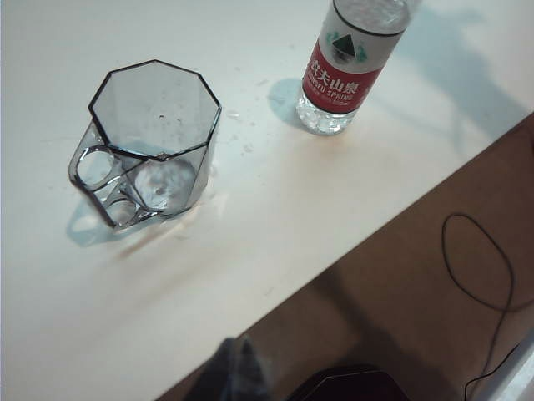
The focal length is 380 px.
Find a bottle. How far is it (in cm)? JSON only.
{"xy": [362, 31], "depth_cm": 28.5}
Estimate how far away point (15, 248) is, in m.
0.283
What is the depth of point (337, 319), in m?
1.089
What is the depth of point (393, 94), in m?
0.446
